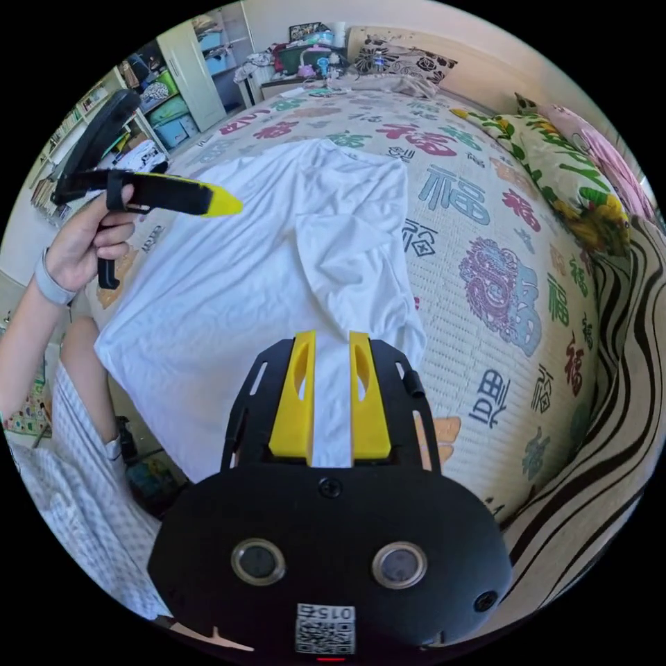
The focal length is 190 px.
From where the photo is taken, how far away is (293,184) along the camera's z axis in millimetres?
293

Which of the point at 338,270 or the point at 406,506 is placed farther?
the point at 338,270

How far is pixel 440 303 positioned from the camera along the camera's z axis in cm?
23.5

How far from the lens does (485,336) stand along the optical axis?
0.223 metres

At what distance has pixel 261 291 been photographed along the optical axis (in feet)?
0.837

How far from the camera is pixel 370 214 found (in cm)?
26.8

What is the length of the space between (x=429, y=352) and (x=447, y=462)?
0.494ft

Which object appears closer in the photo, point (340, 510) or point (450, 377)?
point (340, 510)

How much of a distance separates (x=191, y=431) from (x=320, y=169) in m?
0.507

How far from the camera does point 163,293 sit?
275 millimetres

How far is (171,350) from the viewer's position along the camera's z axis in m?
0.251

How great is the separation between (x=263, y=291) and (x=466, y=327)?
0.284m

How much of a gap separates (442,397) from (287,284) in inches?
9.86

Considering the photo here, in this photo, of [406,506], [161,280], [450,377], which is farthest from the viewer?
[161,280]

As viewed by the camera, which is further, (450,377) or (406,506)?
(450,377)

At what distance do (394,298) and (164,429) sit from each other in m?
0.413

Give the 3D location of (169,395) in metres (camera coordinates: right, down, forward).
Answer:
(-0.252, 0.090, 0.238)

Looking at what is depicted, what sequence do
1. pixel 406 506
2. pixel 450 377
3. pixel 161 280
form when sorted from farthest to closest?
pixel 161 280, pixel 450 377, pixel 406 506

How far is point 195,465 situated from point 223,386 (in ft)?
0.478

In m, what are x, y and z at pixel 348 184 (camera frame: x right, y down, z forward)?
(0.034, -0.275, 0.285)

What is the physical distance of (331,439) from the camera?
0.213 m

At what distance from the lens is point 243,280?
26.1cm

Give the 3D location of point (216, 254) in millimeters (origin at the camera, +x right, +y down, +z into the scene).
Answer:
(-190, -139, 276)
